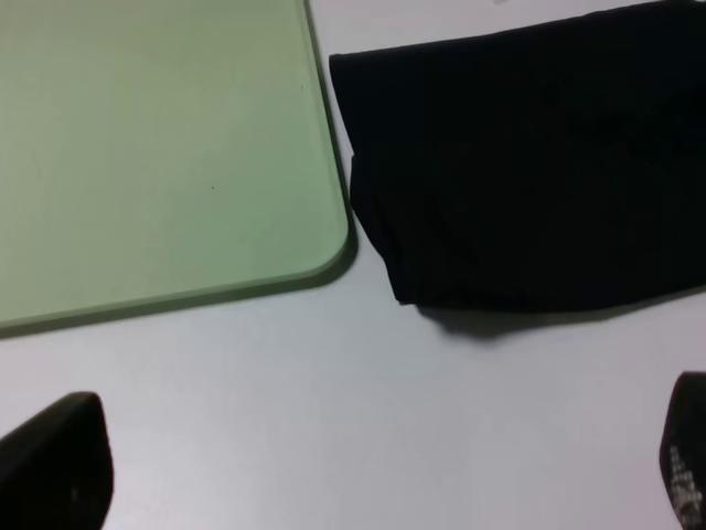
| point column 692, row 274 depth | 40 centimeters |
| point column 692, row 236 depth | 41 centimeters |
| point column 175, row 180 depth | 47 centimeters |
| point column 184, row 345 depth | 40 centimeters |
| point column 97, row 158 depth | 48 centimeters |
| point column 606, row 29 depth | 50 centimeters |
